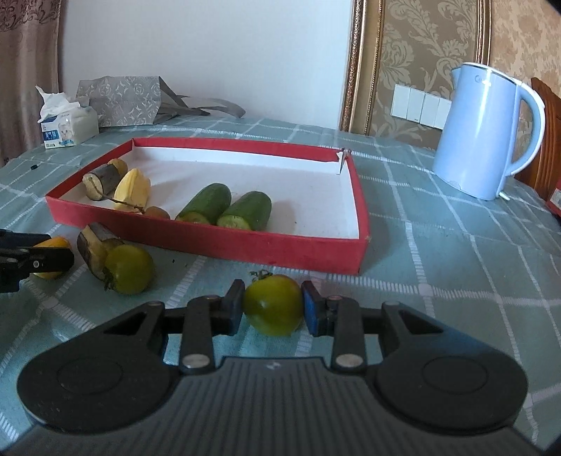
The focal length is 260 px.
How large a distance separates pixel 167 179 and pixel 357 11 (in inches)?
23.89

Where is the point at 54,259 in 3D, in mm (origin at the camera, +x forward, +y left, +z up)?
(141, 162, -26)

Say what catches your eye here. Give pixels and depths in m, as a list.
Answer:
- smooth green tomato [273,304]: 0.120 m

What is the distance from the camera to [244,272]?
7.43 inches

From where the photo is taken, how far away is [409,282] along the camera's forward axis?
18.8 cm

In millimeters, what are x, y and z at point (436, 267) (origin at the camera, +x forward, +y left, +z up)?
(204, -148, -40)

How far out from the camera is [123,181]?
239mm

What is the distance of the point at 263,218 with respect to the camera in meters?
0.21

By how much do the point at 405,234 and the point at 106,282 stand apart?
0.882 ft

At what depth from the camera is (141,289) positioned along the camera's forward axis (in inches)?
6.16

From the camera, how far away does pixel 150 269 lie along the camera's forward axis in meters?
0.16

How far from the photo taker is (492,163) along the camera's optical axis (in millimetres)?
322

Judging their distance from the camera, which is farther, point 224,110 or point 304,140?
point 224,110

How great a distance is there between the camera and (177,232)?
18.8 centimetres

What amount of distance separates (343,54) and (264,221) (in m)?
0.67

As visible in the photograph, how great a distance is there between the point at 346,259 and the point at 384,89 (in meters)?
0.59

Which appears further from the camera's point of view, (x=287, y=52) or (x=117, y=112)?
(x=287, y=52)

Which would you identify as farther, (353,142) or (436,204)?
(353,142)
